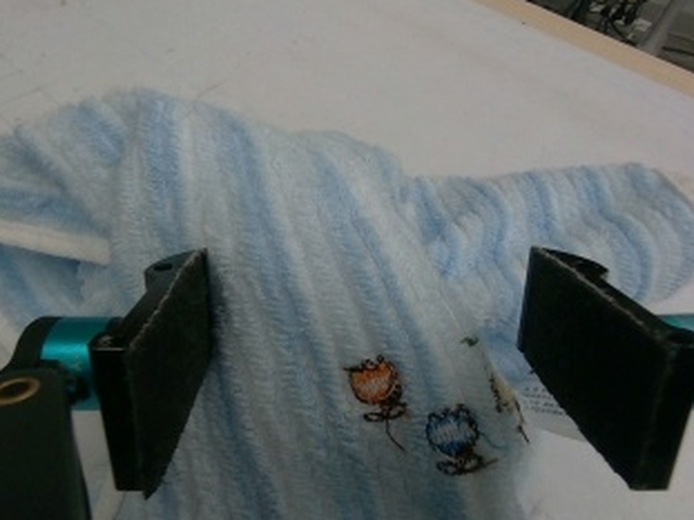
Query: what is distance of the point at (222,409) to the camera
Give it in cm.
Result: Roughly 9.0cm.
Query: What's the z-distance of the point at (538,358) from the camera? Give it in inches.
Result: Roughly 3.8in.
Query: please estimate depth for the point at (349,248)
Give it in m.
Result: Roughly 0.115m.
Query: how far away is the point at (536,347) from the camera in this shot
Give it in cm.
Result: Roughly 9.8cm.
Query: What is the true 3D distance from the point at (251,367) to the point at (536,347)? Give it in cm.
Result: Roughly 5.6cm.
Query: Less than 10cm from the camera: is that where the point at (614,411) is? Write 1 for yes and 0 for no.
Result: 1
